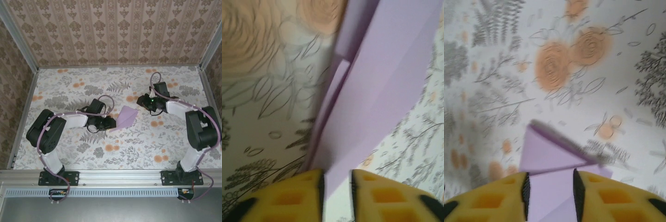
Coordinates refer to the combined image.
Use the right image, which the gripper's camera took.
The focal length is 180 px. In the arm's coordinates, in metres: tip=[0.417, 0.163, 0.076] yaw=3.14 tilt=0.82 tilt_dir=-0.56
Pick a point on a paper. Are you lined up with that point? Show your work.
Paper: at (548, 155)
Where the gripper would land if lowered straight down: (607, 152)
Error right in the image ≈ -0.061 m
Error up in the image ≈ -0.013 m
Image right, in the arm's axes = (cos(yaw), sin(yaw)) = (cos(3.14), sin(3.14)) = (-1.000, 0.002)
Image up, in the arm's axes = (-sin(yaw), cos(yaw)) = (-0.002, -1.000)
Move = error right · image right + error up · image up = -0.061 · (-1.000, 0.002) + (-0.013) · (-0.002, -1.000) = (0.061, 0.013) m
Goal = tip + move = (0.417, 0.163) + (0.061, 0.013) = (0.478, 0.176) m
Length of the move = √(0.061² + 0.013²) = 0.062 m
Lined up (within 0.02 m)? 0.062 ≥ 0.02, so no
